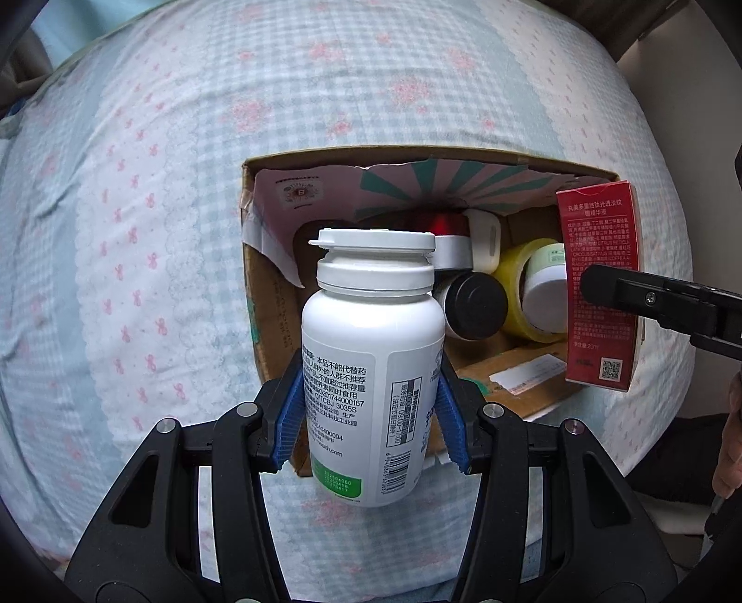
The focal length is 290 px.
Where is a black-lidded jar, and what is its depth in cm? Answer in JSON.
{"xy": [475, 304], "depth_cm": 19.6}
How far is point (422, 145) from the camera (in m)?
0.142
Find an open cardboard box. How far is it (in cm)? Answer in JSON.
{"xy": [264, 334], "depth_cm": 12.8}
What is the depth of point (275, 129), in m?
0.224
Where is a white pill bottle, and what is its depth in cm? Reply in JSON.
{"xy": [371, 362], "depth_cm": 7.3}
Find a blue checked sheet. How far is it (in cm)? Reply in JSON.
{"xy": [138, 185], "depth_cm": 20.0}
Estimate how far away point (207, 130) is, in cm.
21.4
